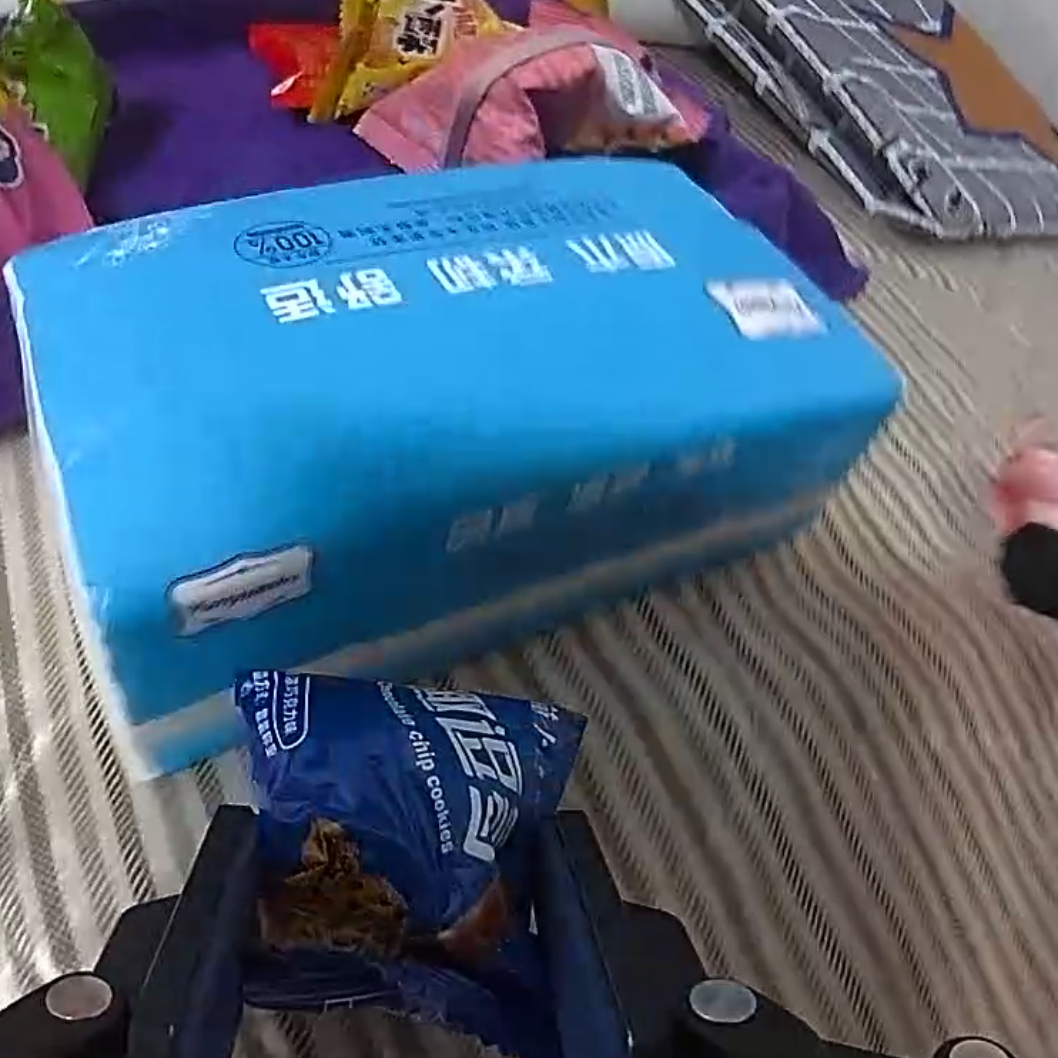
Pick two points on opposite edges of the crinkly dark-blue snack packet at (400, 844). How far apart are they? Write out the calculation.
Physical size ≈ 4.4 cm
Opposite edges: (390, 1005), (411, 686)
Size in the image = sqrt((411 - 390)^2 + (1005 - 686)^2) = 320 px
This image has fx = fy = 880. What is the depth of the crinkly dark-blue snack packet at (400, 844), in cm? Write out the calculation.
Depth = focal length * physical size / size in the image = 880 * 4.4 / 320 = 12.1 cm
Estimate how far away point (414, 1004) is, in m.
0.109
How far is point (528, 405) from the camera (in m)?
0.127
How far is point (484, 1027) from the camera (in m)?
0.109
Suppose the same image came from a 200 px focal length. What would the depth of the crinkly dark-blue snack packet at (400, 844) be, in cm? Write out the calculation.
Depth = focal length * physical size / size in the image = 200 * 4.4 / 320 = 2.8 cm
